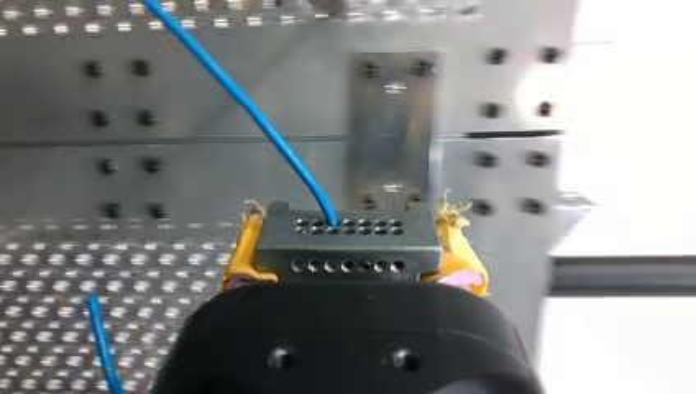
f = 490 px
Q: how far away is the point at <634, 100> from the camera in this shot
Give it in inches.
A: 12.3 inches
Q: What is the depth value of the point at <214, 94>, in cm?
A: 30.5 centimetres
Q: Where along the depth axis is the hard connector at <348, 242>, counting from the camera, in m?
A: 0.118 metres
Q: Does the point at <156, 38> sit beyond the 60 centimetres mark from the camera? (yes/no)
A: no
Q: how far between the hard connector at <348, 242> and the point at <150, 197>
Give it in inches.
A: 9.7 inches
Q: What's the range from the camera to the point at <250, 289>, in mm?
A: 86 millimetres
